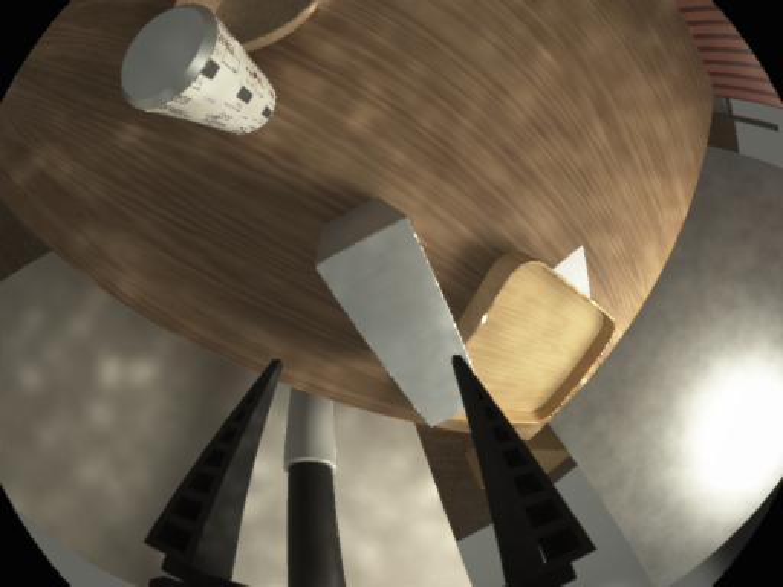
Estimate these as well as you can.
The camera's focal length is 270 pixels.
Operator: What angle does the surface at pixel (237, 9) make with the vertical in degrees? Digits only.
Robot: 90
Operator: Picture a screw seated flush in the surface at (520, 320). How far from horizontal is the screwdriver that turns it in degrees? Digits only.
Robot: 90
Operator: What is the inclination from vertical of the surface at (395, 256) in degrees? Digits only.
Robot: 90
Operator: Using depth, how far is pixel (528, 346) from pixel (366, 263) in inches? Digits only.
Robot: 12.0
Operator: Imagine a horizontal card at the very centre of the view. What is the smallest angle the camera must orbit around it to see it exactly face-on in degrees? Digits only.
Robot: 28
